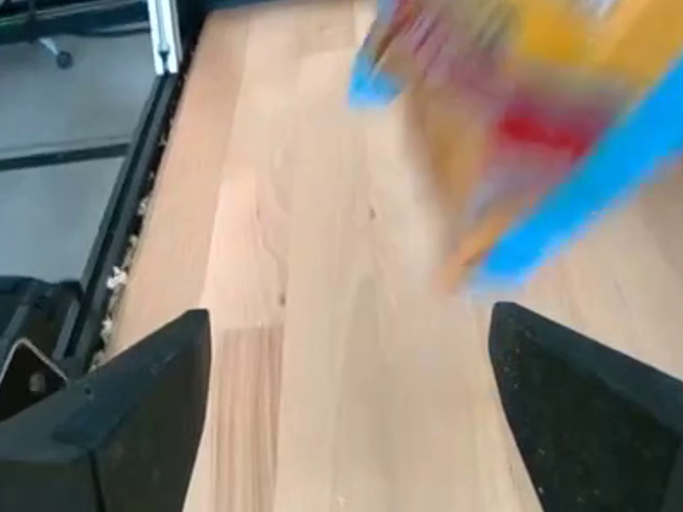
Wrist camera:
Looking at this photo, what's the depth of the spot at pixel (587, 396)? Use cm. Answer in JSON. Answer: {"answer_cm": 7.9}
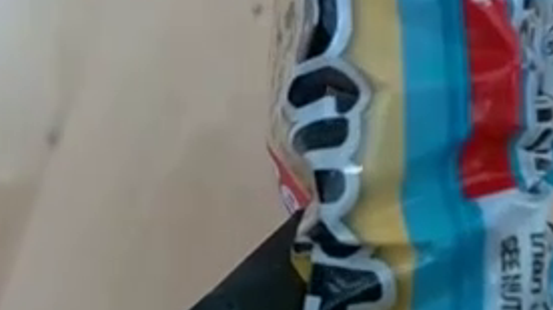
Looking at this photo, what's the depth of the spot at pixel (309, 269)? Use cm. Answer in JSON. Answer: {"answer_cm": 7.2}
